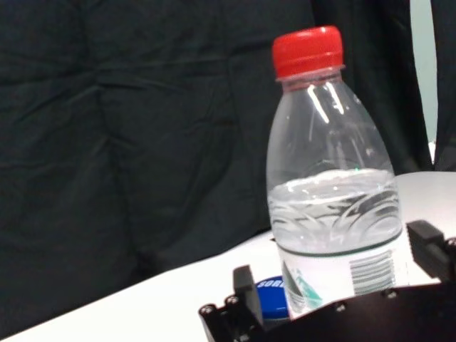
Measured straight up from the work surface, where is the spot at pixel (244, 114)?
about 177 mm

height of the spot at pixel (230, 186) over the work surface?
about 86 mm

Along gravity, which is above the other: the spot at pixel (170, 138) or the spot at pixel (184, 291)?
the spot at pixel (170, 138)

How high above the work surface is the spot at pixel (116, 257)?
about 39 mm

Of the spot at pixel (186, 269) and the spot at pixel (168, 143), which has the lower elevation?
the spot at pixel (186, 269)

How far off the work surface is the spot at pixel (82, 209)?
about 113 mm

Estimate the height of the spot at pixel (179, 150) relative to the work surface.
about 152 mm

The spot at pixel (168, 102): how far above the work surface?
about 214 mm

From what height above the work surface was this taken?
about 203 mm

